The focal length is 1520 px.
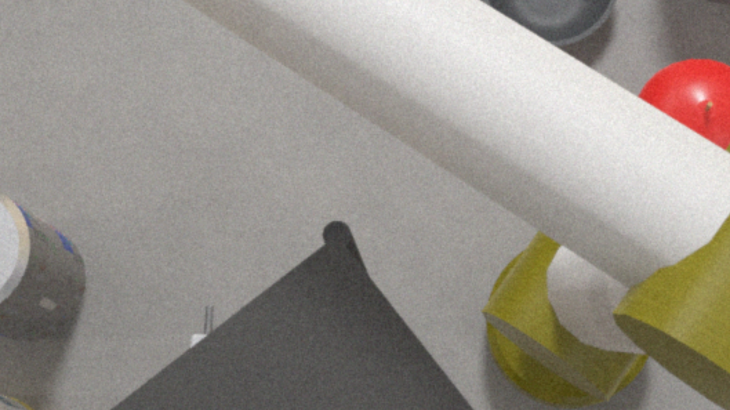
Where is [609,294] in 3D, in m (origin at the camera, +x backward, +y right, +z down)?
(-0.550, 0.089, 0.033)

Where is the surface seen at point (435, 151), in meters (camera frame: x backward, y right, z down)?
(-0.473, 0.022, -0.017)

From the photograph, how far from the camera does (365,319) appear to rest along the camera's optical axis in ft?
1.722

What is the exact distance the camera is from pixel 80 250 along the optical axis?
2.800 feet

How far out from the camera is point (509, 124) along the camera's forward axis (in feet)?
1.493

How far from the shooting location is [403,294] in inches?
32.98

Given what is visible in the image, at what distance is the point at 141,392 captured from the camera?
0.525 meters

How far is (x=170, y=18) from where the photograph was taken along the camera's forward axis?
2.874 feet

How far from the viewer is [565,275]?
620 mm

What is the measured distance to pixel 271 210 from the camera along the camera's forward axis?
851mm

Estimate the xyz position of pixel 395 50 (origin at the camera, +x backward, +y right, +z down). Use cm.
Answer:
(-46.4, 0.9, -4.7)

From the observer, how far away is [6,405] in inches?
30.89
